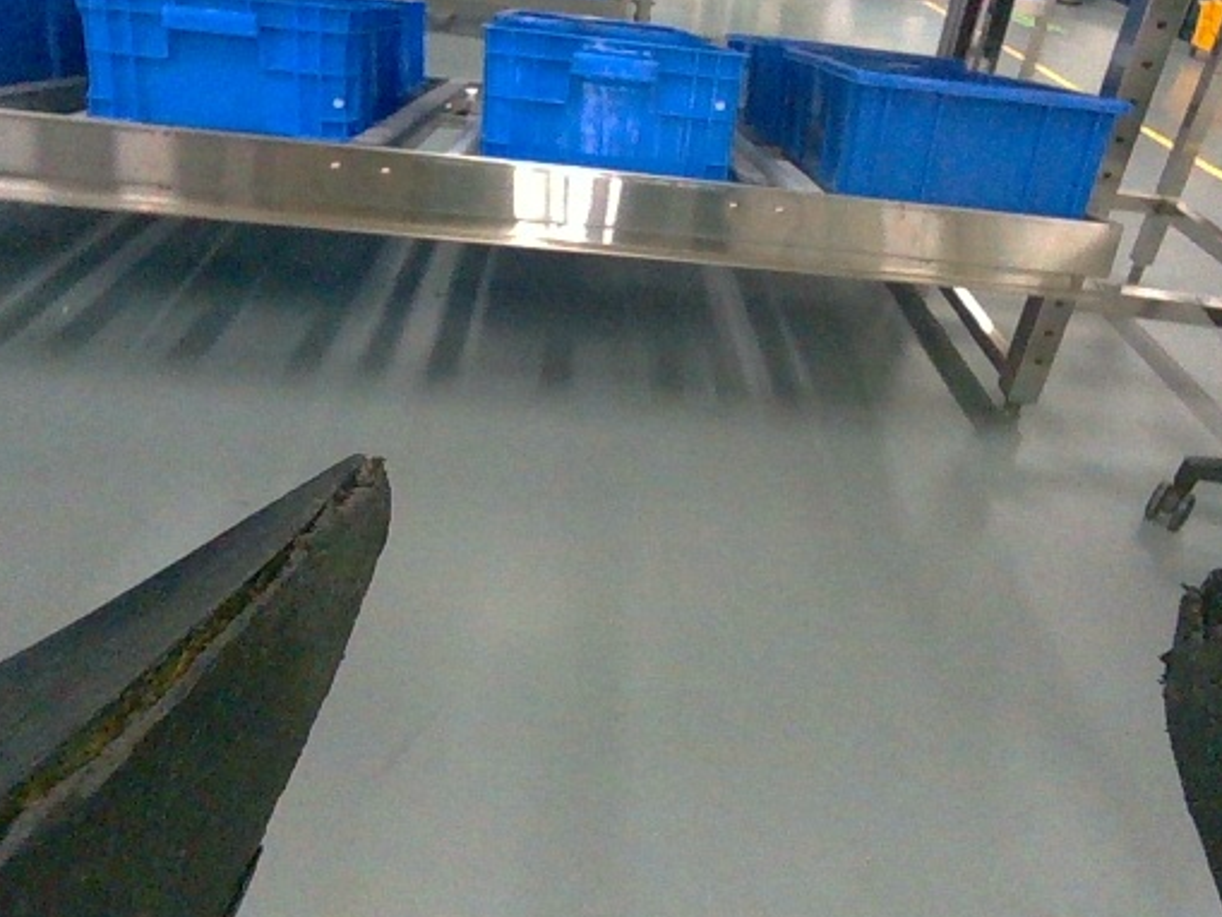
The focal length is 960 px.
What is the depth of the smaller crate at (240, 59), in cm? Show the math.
True span: about 39.1 cm
Endpoints: (86, 46), (399, 73)
Apparent span = sqrt((399 - 86)^2 + (73 - 46)^2) = 314 px
Depth = focal length * true span / apparent span = 960 * 39.1 / 314 = 119.5 cm
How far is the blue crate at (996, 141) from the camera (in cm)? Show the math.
True span: about 38.5 cm
Endpoints: (807, 120), (1103, 153)
Apparent span = sqrt((1103 - 807)^2 + (153 - 120)^2) = 298 px
Depth = focal length * true span / apparent span = 960 * 38.5 / 298 = 124.0 cm
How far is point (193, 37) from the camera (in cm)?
116.8
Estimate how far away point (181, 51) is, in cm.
117.5
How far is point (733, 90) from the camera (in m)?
1.18
